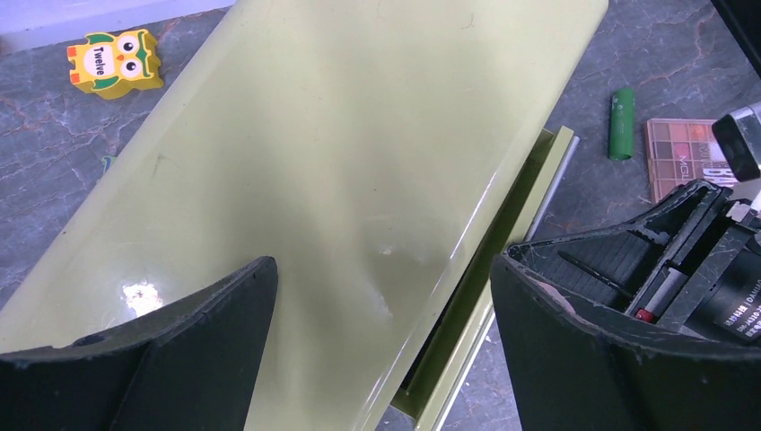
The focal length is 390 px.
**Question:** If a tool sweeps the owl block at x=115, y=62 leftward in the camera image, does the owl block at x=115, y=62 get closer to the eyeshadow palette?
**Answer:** no

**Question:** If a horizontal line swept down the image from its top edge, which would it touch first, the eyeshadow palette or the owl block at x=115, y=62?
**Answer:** the owl block

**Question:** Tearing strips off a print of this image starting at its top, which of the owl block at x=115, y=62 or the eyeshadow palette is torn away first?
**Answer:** the owl block

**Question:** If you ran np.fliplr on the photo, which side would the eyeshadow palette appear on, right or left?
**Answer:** left

